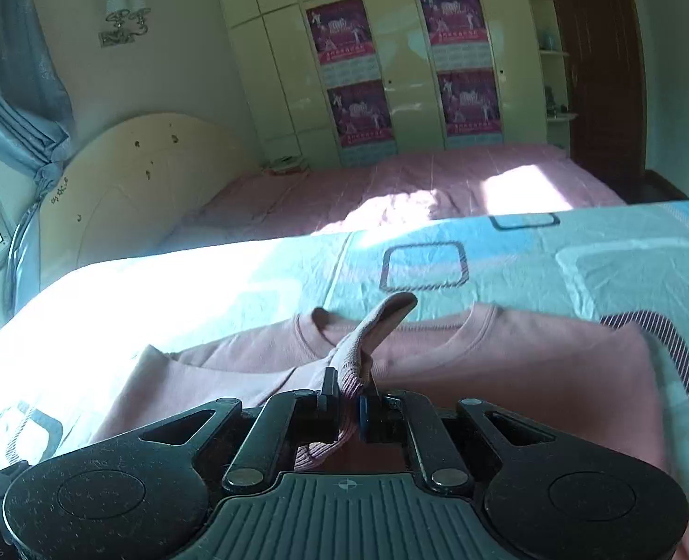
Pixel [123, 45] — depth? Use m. 1.172 metres
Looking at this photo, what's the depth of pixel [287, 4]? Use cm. 184.3 centimetres
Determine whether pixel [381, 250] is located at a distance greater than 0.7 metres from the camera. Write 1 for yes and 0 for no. 0
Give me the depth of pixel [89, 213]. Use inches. 43.6 inches
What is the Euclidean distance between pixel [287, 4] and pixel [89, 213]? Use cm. 190.5 centimetres
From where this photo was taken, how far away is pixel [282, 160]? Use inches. 99.8 inches
